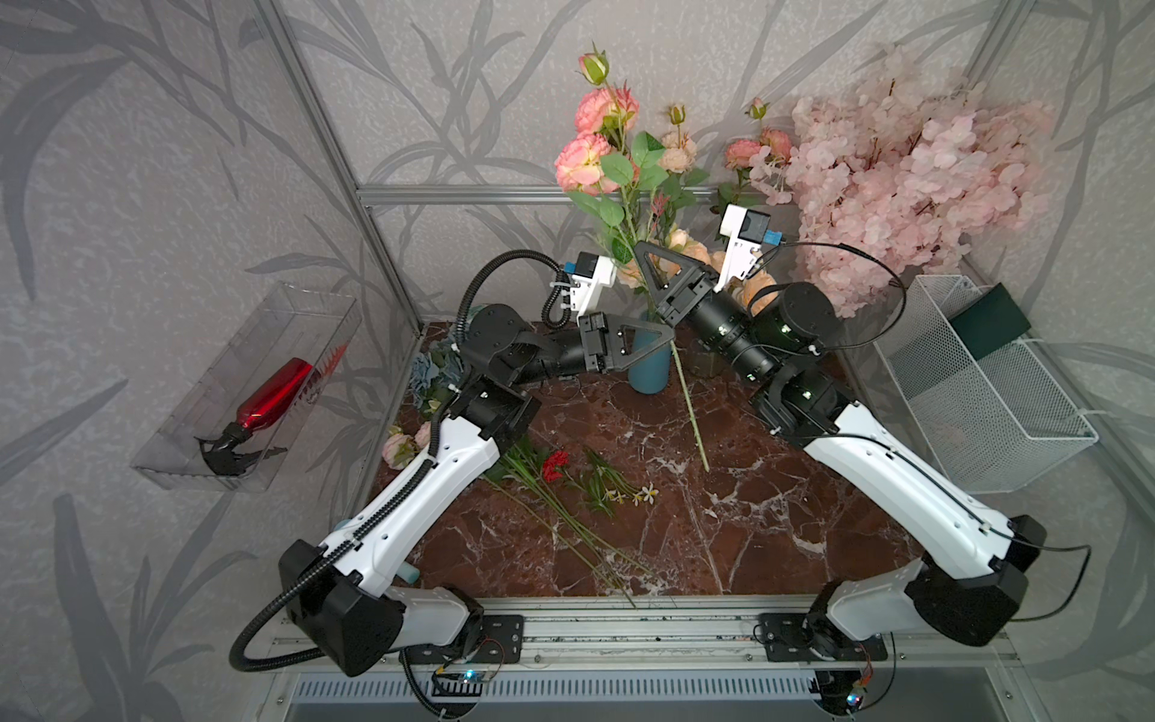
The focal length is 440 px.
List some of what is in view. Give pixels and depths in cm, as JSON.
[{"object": "large peach rose spray", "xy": [678, 240], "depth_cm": 56.2}, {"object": "peach rose spray stem", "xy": [678, 153], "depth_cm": 80.7}, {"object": "pink cherry blossom tree", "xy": [885, 175], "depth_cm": 74.1}, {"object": "blue-grey rose bunch", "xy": [441, 365], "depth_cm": 103.9}, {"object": "teal ceramic vase", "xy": [649, 374], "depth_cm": 99.1}, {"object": "red carnation stem", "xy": [554, 463], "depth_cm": 91.2}]
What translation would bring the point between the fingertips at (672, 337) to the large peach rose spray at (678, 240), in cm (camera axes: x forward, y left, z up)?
4.1, -1.4, 12.5
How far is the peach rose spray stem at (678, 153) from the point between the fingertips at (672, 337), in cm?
45.6
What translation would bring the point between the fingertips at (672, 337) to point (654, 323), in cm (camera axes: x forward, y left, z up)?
-1.0, 2.2, 1.5
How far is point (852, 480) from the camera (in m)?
0.46
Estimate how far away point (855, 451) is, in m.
0.43
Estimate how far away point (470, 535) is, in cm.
86.6
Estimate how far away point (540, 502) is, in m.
0.91
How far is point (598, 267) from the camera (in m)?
0.53
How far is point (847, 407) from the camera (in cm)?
46.1
